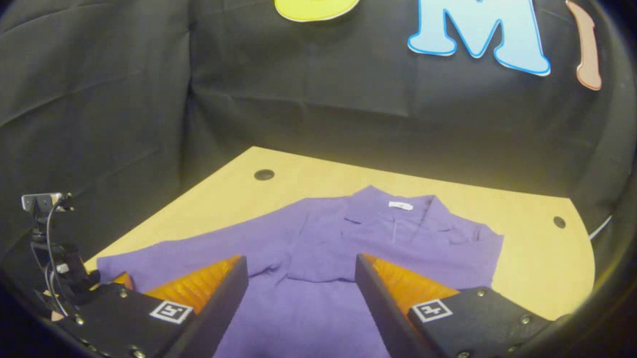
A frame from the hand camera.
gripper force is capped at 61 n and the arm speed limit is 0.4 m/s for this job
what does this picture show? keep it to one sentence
a purple collared shirt is spread out on a light wooden table in front of dark draped fabric, with black and orange gripper parts in the foreground and colorful cutout shapes hanging above.
distance the surface at x=316, y=278 and the light wooden table seen at x=217, y=198
Use cm. Roughly is fine.
31
Where along the depth axis is the surface at x=396, y=224, counting from the camera in cm? Roughly is fine.
43
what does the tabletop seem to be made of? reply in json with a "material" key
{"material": "wood"}
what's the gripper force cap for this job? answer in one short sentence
the gripper force is capped at 61 n.
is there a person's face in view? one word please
no
Tell me the distance from the camera to the light wooden table seen at x=217, y=198. Use cm. Roughly is fine.
50
